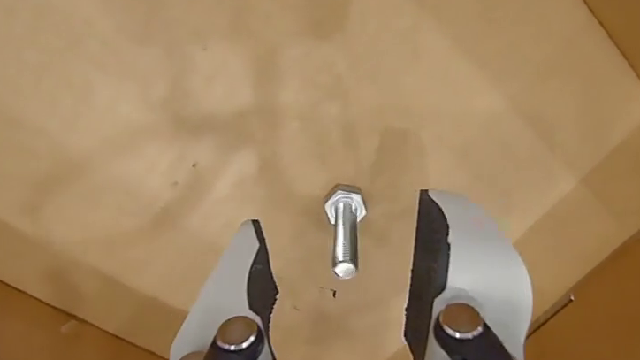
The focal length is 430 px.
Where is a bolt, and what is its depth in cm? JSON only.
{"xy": [344, 229], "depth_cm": 13.9}
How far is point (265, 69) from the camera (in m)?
0.13
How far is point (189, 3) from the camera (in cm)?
11.9
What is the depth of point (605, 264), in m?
0.18
